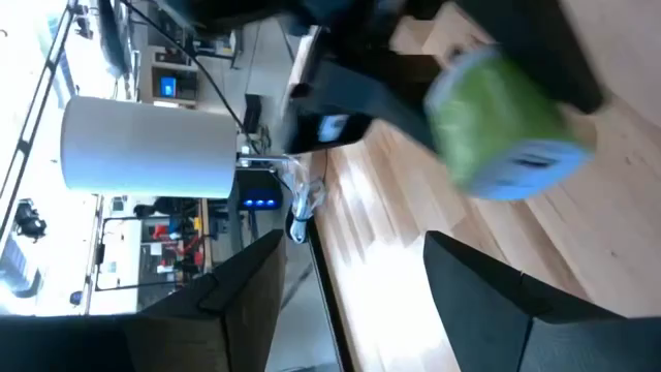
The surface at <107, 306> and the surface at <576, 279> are 456.4 cm apart.
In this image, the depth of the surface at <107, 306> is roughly 370.4 cm.
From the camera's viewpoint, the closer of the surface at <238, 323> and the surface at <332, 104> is the surface at <238, 323>.
